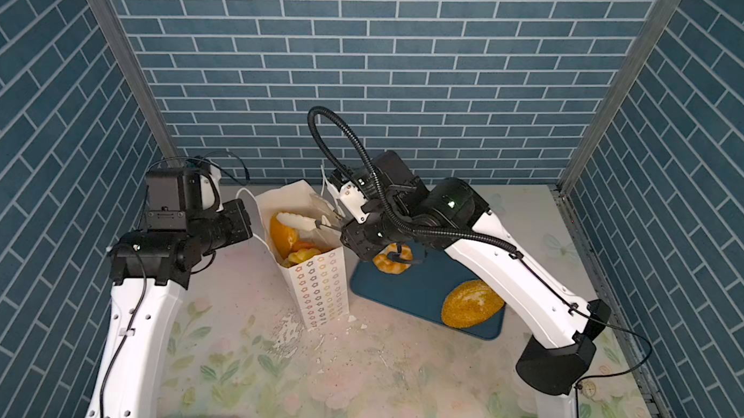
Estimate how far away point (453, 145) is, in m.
1.162
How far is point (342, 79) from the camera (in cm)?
100.7
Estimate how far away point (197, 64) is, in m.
0.972
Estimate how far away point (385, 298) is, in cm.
99.3
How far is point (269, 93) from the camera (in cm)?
104.0
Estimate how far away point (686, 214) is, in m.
0.810
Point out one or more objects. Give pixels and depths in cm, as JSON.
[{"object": "long croissant bread", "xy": [302, 254], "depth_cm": 81.3}]
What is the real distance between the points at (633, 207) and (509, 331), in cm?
43.7
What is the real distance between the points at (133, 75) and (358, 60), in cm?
55.4
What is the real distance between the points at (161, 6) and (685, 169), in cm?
117.2
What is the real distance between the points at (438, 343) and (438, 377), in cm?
7.9
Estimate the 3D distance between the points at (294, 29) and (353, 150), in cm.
56.3
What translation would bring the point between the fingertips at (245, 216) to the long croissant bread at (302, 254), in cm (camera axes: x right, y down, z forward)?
9.2, 7.8, 8.7
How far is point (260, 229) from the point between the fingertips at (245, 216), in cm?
7.3
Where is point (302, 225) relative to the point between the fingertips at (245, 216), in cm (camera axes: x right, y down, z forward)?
10.0, 1.8, 2.8
